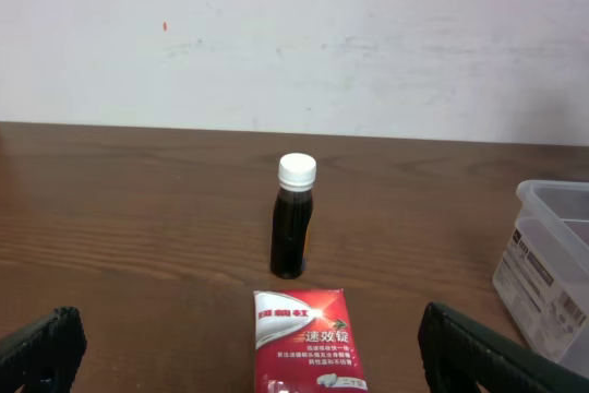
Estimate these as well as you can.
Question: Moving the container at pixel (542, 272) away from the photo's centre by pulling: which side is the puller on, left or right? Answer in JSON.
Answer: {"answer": "right"}

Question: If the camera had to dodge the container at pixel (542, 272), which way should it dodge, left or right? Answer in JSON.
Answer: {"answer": "left"}

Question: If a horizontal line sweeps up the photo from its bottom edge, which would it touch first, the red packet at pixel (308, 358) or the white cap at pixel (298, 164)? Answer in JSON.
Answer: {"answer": "the red packet"}

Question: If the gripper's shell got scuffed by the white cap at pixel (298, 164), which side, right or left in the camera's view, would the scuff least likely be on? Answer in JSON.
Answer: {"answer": "left"}

